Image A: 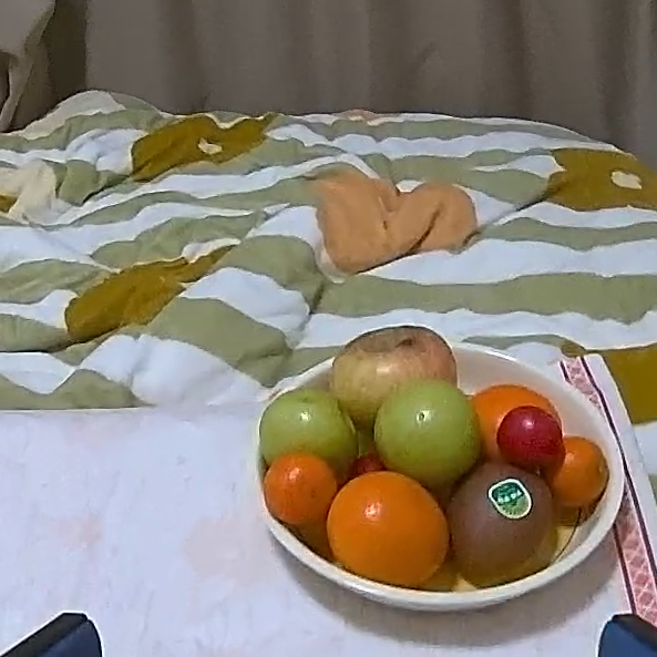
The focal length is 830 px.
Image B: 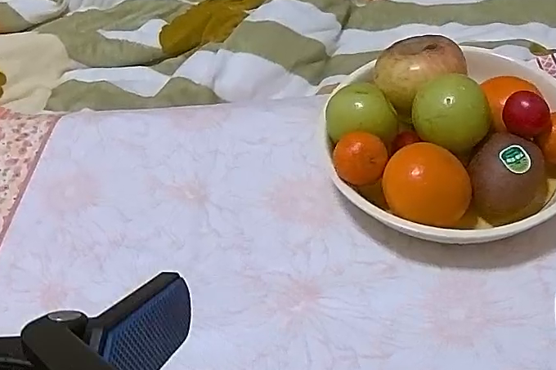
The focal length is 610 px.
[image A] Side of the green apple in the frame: right.
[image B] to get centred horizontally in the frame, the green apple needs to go left.
